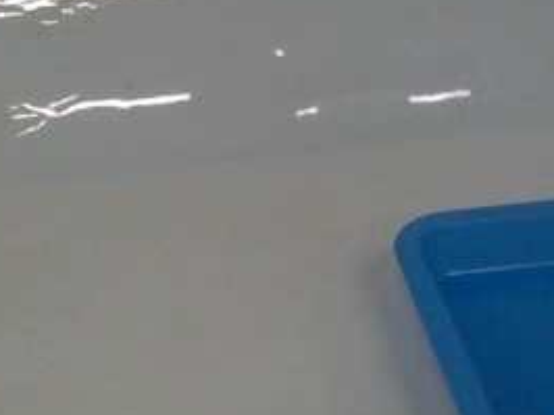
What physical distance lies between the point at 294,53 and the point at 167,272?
0.214 metres

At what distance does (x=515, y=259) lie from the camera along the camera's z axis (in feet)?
1.647

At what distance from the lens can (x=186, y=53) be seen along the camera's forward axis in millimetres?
641

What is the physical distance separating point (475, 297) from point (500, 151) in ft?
0.611

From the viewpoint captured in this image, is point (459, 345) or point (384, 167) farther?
point (384, 167)

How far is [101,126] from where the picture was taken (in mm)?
642

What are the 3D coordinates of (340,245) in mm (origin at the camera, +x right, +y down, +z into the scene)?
(38, 24, 544)

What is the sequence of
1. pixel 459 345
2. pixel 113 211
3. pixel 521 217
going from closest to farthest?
pixel 459 345 → pixel 521 217 → pixel 113 211

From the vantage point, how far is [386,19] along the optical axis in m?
0.650

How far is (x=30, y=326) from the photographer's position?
0.491 metres

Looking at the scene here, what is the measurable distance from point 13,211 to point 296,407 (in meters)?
0.293

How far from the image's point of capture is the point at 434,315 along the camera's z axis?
42.8 centimetres

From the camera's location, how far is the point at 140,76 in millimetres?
640

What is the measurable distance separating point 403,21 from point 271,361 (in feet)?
1.028

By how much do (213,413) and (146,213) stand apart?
0.206 metres

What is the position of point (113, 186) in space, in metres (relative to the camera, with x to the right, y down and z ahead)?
(-0.127, -0.016, 0.630)

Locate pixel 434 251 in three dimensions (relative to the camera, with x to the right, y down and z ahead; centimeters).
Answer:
(8.8, 2.5, 49.4)

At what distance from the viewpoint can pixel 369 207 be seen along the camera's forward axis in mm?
583

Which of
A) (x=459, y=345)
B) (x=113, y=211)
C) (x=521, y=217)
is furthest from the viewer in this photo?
(x=113, y=211)

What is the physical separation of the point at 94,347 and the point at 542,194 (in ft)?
1.027

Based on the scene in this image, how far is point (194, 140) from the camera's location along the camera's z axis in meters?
0.649

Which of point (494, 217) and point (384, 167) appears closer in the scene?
point (494, 217)
